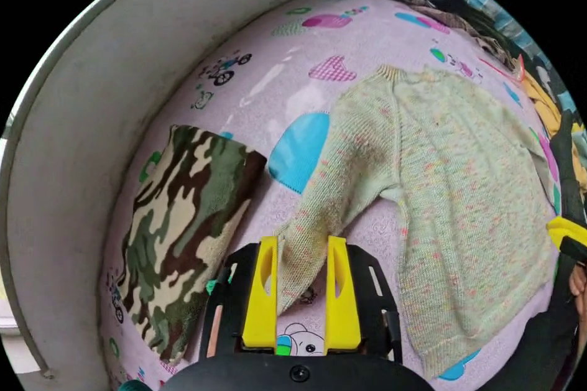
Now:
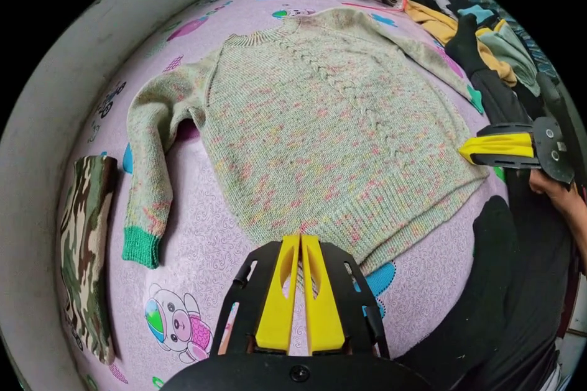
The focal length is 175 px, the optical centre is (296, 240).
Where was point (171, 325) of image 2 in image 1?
hidden
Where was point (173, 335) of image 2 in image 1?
hidden
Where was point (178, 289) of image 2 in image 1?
hidden
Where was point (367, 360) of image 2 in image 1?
on the gripper
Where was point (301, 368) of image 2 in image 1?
on the gripper
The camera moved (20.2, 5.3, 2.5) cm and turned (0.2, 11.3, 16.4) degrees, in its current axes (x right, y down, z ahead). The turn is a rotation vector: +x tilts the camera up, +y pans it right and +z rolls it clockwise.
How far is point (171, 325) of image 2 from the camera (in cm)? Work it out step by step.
Match in image 1: hidden, so can't triangulate
Depth ≈ 20.1 cm
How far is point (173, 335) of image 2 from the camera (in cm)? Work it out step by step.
Match in image 1: hidden, so can't triangulate
Depth ≈ 20.1 cm
